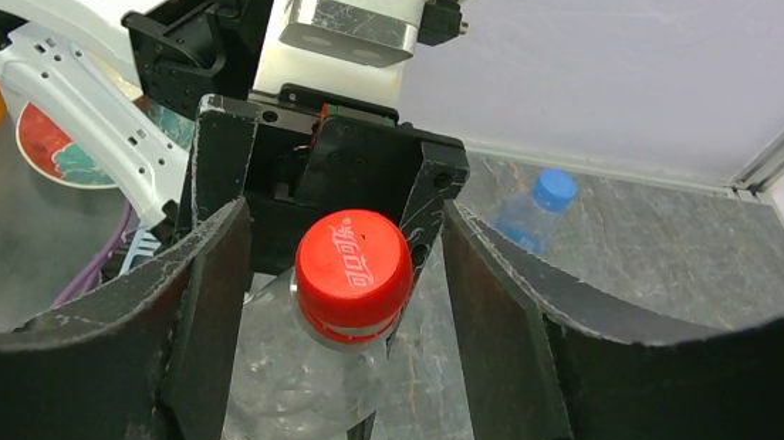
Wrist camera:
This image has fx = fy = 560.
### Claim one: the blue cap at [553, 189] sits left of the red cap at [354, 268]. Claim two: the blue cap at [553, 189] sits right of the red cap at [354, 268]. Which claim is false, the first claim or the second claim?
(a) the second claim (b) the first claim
b

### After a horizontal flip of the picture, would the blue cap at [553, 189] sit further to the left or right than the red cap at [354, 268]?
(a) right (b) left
b

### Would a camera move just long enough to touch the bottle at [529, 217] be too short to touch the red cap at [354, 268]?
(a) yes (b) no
b

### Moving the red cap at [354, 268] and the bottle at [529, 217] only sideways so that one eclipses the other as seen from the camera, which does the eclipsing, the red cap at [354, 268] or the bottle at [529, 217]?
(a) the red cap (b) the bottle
a

